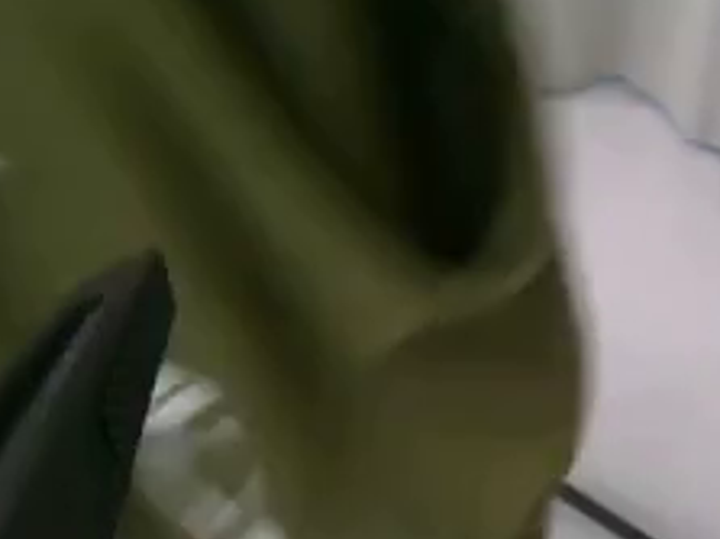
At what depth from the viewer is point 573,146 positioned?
4.747 ft

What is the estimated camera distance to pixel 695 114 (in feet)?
4.62

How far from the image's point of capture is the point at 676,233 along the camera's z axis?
1.34 m

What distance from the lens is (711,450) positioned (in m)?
1.14

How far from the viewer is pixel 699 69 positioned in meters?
1.37

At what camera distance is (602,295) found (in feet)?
4.22

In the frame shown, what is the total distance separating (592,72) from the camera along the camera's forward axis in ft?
4.93

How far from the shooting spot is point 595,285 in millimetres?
1300

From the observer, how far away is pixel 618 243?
134.1 centimetres
